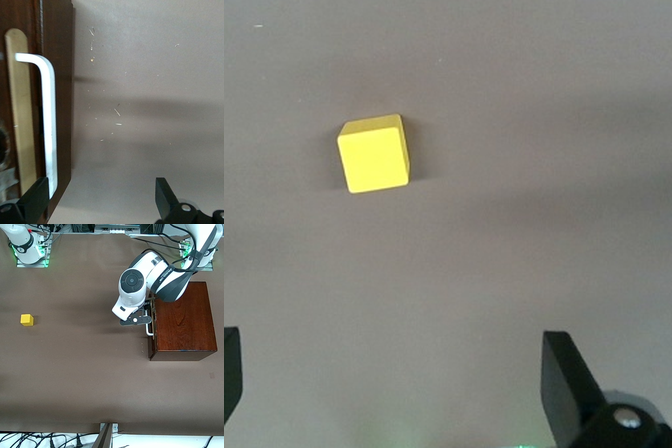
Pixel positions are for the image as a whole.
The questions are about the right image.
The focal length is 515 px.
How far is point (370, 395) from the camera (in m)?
0.547
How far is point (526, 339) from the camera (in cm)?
52.8
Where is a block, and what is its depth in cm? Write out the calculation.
Location: (372, 157)
Opposite edges: (367, 117), (379, 190)
Apparent span = √((379 - 367)² + (190 - 117)²) = 74 px
Real span ≈ 6.3 cm
Depth = focal length · real span / apparent span = 515 · 6.3 / 74 = 43.8 cm
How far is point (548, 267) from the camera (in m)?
0.501
